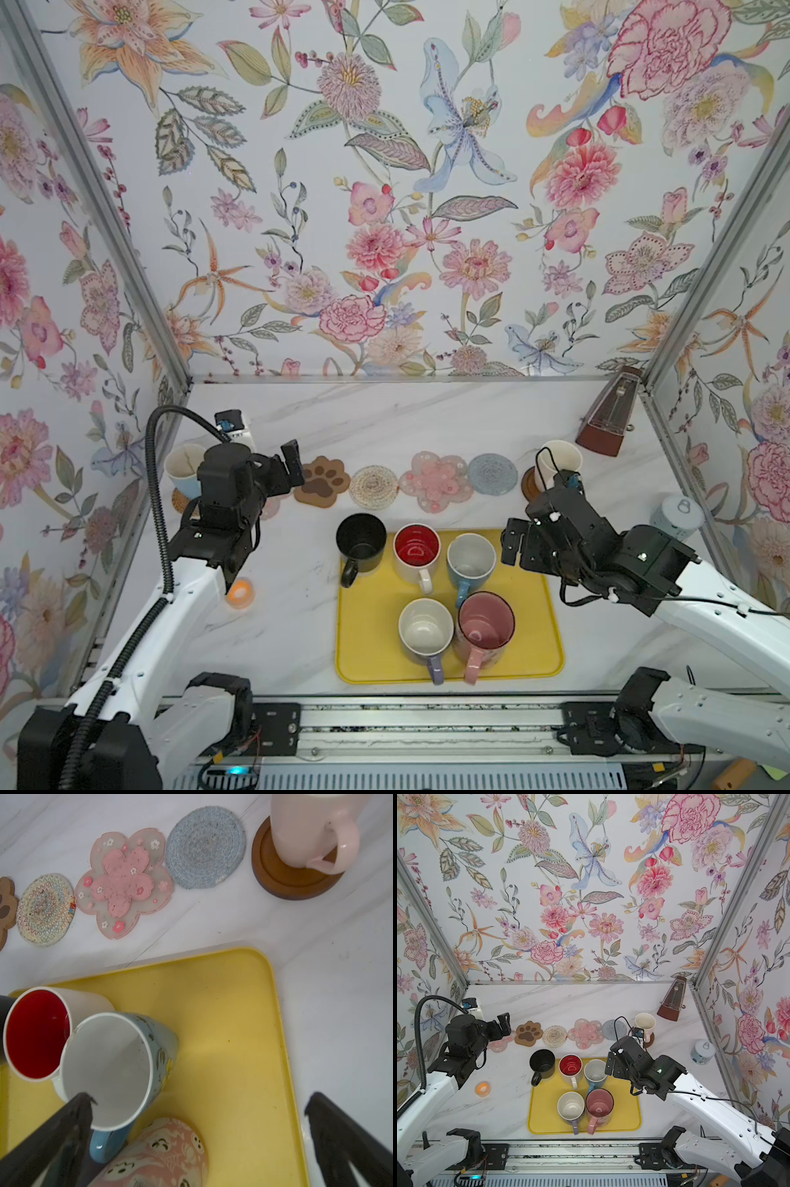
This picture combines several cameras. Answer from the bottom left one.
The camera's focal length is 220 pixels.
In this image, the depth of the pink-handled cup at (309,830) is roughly 0.178 m.
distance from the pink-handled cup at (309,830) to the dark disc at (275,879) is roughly 0.070 m
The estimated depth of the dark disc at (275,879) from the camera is 0.247 m.
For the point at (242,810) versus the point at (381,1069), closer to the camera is the point at (381,1069).
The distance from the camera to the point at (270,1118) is 0.235 m.
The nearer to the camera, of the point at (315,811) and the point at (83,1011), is the point at (315,811).
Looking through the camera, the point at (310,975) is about 0.239 m away.
